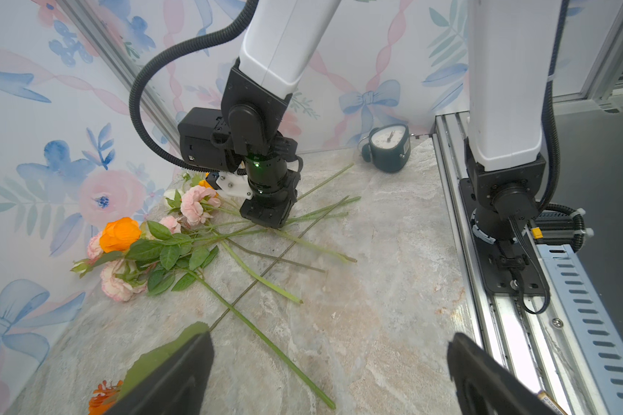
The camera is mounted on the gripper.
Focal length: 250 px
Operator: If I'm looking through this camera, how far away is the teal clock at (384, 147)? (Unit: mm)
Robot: Depth: 479 millimetres.
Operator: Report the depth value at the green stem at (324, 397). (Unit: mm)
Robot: 297 millimetres or so.
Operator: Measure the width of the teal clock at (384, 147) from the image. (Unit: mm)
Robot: 101 millimetres
